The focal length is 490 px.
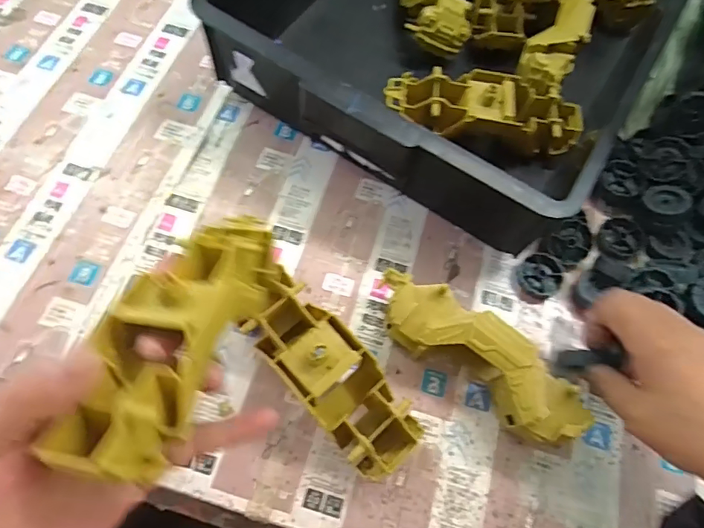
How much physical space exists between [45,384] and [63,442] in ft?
0.10

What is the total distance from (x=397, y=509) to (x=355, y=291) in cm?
16.8

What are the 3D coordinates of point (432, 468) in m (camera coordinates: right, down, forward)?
(0.059, 0.150, 0.359)

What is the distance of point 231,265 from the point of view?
28.2 centimetres

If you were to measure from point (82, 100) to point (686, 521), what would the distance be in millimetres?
589

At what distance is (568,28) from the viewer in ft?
1.56

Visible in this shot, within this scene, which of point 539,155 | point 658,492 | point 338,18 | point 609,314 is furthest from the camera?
point 338,18

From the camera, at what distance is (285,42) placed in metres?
0.51

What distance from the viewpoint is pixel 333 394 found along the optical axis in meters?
0.35

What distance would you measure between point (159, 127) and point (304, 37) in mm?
180

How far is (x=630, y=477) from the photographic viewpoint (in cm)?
36.6

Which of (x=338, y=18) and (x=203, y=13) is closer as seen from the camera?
(x=203, y=13)

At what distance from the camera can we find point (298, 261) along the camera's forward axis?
0.41 meters

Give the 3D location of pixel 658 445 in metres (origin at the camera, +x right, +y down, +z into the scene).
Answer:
(0.189, 0.112, 0.301)

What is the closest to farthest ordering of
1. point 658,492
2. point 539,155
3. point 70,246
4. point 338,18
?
point 658,492 < point 70,246 < point 539,155 < point 338,18

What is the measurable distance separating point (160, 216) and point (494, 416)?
1.055 ft

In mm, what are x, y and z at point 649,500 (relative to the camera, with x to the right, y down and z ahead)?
(219, 175, 360)

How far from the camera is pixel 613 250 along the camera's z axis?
0.43m

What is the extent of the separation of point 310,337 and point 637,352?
213mm

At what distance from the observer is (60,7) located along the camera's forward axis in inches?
20.61

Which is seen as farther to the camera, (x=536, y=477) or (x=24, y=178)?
(x=24, y=178)

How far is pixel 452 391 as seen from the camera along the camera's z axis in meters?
0.38

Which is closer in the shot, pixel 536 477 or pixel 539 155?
pixel 536 477
